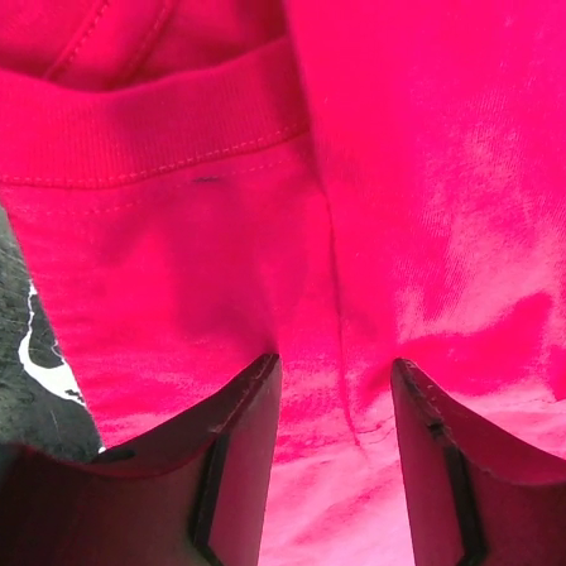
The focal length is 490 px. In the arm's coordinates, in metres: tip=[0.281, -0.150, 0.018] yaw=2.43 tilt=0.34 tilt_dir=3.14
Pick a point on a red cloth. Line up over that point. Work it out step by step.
Red cloth: pixel (489, 192)
Going straight down, the gripper lands at: (332, 363)
Gap right in the picture ≈ 0.041 m
Gap up in the picture ≈ 0.054 m
Picture right, in the arm's axes = (cos(yaw), sin(yaw)) = (cos(2.43), sin(2.43)) = (-0.757, 0.653)
Picture up, in the arm's axes = (-sin(yaw), cos(yaw)) = (-0.653, -0.757)
Move = gap right × picture right + gap up × picture up = 0.041 × (-0.757, 0.653) + 0.054 × (-0.653, -0.757) = (-0.066, -0.014) m
Target = tip + move = (0.281, -0.150) + (-0.066, -0.014) = (0.215, -0.164) m
Distance to move = √((-0.066)² + (-0.014)²) = 0.067 m
Lined up before moving (within 0.02 m)? 0.067 ≥ 0.02, so no
